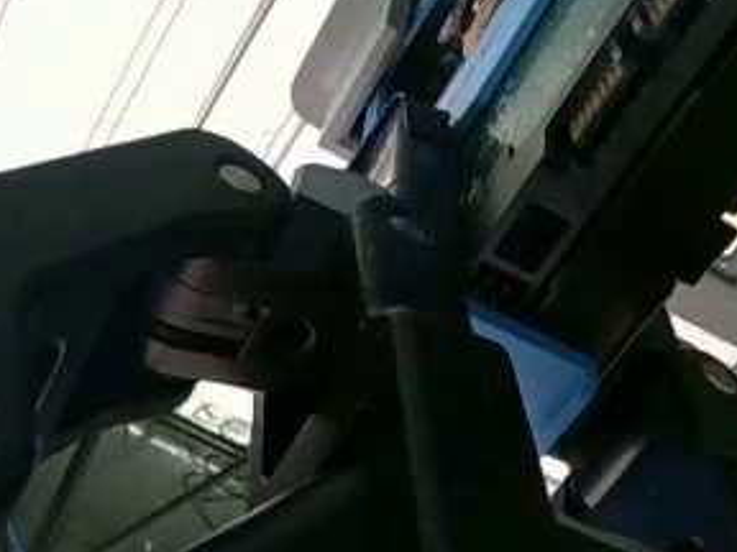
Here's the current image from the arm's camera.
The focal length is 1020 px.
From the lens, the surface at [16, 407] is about 7.3cm away.
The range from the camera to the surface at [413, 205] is 12.4cm.
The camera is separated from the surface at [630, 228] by 11.2cm.
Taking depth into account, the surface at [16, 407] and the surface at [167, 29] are 21.2cm apart.
